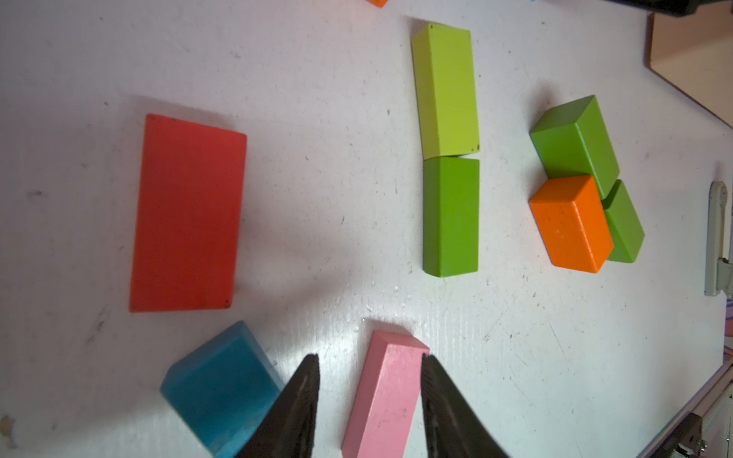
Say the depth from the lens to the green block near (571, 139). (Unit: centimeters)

roughly 16.6 centimeters

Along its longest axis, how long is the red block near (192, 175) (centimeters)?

roughly 6.1 centimeters

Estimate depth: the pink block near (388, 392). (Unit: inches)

roughly 4.9 inches

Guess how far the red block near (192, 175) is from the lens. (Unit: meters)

roughly 0.089 meters

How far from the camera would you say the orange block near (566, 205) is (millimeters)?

roughly 166 millimeters

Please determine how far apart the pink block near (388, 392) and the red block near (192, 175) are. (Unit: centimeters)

roughly 12.2 centimeters

